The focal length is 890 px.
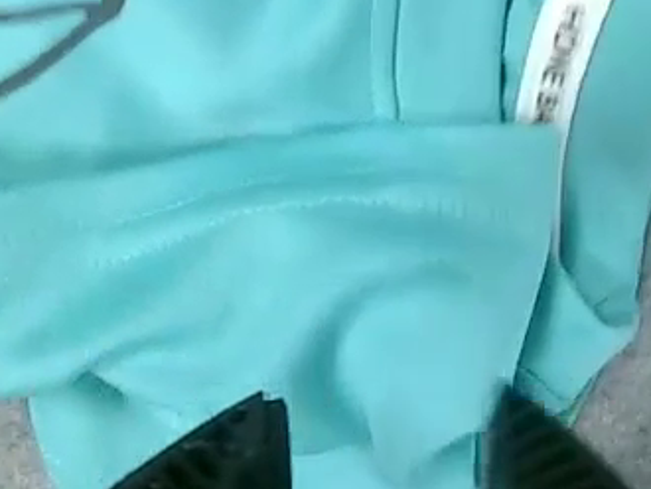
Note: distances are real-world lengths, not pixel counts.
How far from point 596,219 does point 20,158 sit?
0.382ft

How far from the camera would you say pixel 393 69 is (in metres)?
0.175

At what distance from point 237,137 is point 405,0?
0.135 feet

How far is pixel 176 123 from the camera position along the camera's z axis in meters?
0.177

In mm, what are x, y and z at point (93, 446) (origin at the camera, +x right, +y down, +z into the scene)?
(-50, 44, 194)

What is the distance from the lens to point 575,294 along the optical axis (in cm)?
18.5

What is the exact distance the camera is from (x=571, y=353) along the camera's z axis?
19.2cm

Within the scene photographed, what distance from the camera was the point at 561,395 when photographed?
0.196 meters

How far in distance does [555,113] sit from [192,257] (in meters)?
0.076

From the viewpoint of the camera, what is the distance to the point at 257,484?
0.120m

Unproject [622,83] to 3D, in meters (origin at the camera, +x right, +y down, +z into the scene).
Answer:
(0.057, -0.031, 0.172)

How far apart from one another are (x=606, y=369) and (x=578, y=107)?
0.061 metres

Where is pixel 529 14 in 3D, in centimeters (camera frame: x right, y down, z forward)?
(3.9, -4.4, 17.4)

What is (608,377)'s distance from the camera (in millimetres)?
199

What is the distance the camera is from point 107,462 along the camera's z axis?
195mm

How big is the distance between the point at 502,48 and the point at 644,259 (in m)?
0.055

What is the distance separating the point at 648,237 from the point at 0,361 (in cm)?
13.7

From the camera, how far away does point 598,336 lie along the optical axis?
0.621ft
